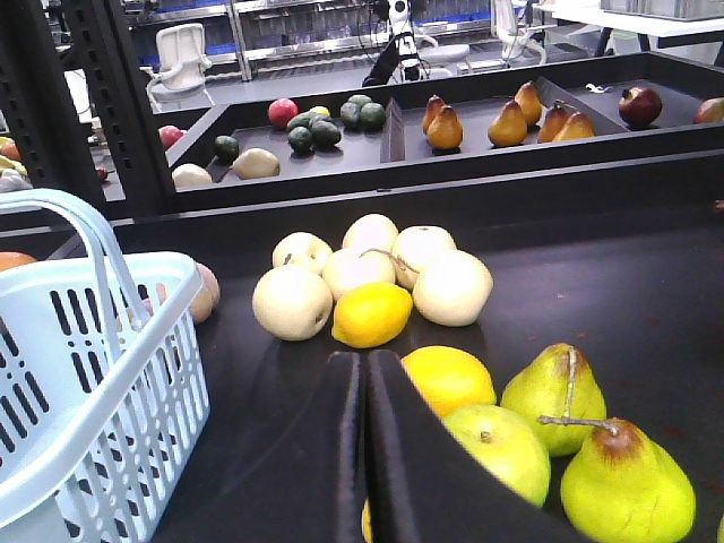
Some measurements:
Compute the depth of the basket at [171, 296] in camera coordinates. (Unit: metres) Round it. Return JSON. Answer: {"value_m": 0.42}
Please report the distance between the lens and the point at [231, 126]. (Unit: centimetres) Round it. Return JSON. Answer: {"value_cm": 152}
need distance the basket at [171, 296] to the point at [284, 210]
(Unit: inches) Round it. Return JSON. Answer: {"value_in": 16}
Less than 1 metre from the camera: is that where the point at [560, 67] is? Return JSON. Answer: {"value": false}
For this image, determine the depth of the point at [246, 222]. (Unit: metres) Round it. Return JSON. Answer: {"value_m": 0.81}
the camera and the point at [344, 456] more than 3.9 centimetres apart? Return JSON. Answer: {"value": true}
